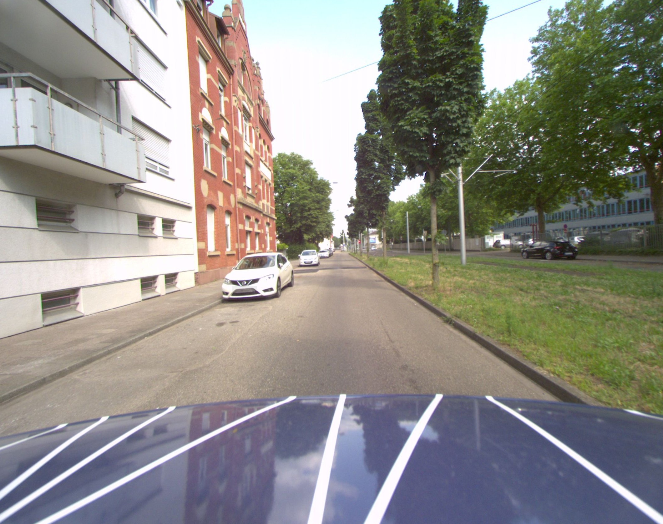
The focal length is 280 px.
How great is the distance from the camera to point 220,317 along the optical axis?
7722 millimetres

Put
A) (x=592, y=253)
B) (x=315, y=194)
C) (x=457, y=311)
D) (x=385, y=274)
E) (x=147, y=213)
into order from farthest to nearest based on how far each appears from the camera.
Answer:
(x=315, y=194), (x=592, y=253), (x=385, y=274), (x=147, y=213), (x=457, y=311)

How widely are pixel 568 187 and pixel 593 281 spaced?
22581 mm

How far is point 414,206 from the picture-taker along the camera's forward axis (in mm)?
56724

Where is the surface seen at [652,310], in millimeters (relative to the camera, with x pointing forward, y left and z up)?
(5428, -6423, -965)

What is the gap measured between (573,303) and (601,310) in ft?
2.36

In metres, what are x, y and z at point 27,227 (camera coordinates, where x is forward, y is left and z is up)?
(6.17, 6.25, 0.72)

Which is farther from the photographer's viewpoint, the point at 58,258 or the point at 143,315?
the point at 143,315

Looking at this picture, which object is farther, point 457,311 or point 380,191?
point 380,191

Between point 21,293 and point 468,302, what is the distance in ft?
31.8

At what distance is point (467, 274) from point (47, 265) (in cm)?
1413

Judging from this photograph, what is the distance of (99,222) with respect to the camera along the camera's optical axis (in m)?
7.92

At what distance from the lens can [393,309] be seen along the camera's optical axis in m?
7.51

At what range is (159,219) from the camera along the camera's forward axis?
34.4 ft

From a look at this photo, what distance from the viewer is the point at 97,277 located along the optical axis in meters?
7.84

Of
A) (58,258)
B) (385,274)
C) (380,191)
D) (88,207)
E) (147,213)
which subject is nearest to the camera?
(58,258)

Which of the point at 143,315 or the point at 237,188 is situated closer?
the point at 143,315

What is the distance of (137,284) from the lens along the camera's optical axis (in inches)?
366

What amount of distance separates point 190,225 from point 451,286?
35.8ft

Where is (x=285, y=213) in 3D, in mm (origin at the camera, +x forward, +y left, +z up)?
(43816, 6939, 7525)

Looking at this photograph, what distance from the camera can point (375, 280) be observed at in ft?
46.2

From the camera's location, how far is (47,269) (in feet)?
21.5

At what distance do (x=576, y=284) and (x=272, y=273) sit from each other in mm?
9857
